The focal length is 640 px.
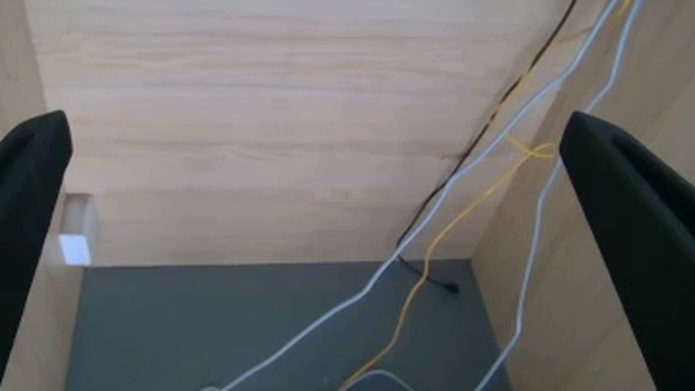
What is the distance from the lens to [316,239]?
1.121 m

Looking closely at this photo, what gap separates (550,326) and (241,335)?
481mm

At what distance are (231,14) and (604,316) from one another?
61.9 cm

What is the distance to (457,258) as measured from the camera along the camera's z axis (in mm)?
1225

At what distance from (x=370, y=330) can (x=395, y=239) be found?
0.537 ft

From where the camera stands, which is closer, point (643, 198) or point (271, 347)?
point (643, 198)

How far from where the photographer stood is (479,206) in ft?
3.646

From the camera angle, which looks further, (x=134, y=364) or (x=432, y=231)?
(x=432, y=231)

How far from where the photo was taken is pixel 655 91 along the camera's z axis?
0.781 m

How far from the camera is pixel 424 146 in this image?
98.5cm

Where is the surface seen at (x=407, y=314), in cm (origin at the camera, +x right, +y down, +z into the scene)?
(10.1, 20.9, 114.4)

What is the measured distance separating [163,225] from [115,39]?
37.6cm

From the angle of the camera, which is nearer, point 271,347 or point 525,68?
point 525,68

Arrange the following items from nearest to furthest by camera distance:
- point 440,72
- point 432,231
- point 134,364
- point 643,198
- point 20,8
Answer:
point 643,198 < point 20,8 < point 440,72 < point 134,364 < point 432,231

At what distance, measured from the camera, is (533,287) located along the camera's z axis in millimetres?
1040

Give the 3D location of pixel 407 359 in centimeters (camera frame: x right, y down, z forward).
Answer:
(9.7, 27.4, 110.1)

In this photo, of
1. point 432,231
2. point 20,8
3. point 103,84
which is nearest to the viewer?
point 20,8

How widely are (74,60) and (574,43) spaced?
63.9 centimetres

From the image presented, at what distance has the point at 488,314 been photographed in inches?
46.18

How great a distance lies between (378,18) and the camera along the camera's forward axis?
0.795 m

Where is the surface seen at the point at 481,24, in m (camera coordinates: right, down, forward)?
(0.169, -0.217, 0.828)

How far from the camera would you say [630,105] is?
819 mm

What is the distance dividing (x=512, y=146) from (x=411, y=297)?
330 millimetres
